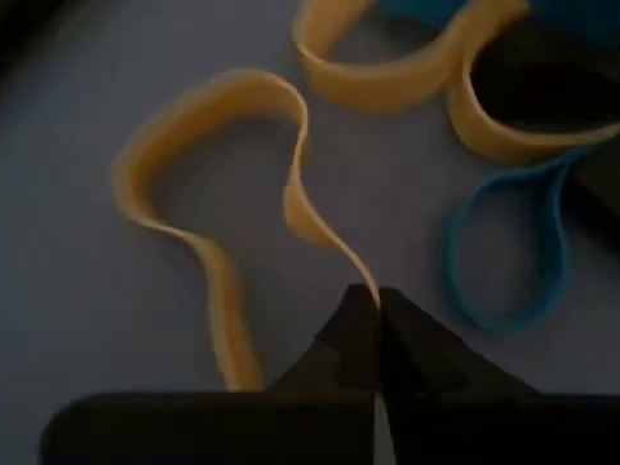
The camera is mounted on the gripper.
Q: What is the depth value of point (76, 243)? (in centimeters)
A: About 15.0 centimeters.
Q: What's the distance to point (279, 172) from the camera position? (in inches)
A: About 5.8 inches.
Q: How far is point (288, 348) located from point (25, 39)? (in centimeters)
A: About 14.8 centimeters.
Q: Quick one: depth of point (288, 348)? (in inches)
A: About 5.4 inches.
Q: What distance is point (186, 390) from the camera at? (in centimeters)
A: About 13.9 centimeters.
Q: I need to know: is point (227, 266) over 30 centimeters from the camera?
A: Nope.
